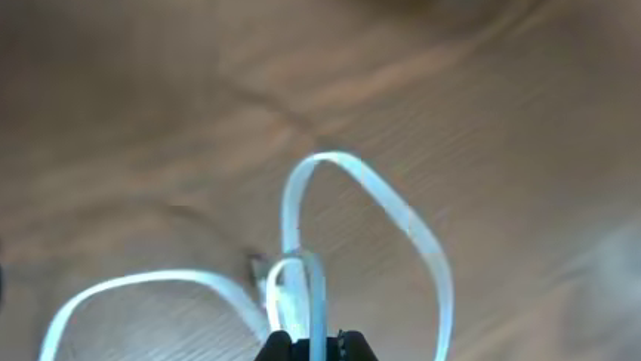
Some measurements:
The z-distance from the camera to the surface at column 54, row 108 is 22.1 cm.
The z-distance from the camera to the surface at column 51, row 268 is 21.4 cm.
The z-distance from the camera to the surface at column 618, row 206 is 35.9 cm.
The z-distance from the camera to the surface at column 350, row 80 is 28.2 cm.
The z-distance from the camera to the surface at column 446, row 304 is 29.3 cm.
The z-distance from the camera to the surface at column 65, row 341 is 21.3 cm.
